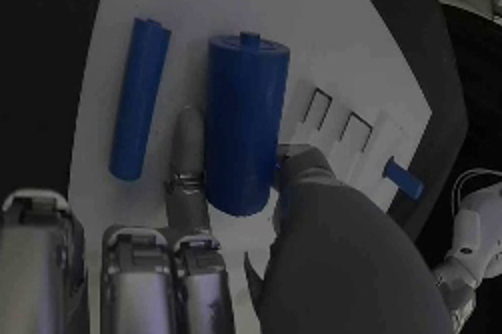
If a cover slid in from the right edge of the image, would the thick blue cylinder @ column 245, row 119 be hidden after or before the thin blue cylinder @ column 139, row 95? before
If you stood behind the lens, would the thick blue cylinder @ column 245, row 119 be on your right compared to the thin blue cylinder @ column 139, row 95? yes
